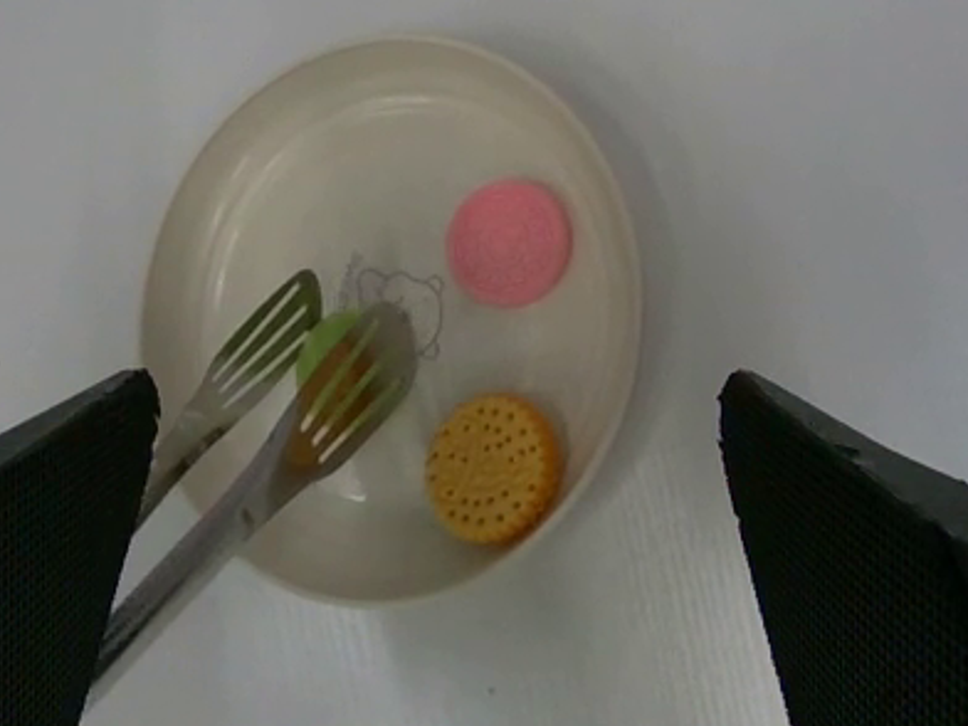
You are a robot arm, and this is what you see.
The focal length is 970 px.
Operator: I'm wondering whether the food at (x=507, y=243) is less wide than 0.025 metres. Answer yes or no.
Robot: no
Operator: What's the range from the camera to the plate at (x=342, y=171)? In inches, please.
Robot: Maybe 14.4 inches.
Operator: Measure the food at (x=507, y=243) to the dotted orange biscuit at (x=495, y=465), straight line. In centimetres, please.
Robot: Somewhere around 7.4 centimetres.
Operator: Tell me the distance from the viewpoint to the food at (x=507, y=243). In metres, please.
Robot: That's 0.330 metres.
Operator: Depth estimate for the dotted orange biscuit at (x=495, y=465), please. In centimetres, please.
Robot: The camera is 30.8 centimetres from the dotted orange biscuit at (x=495, y=465).
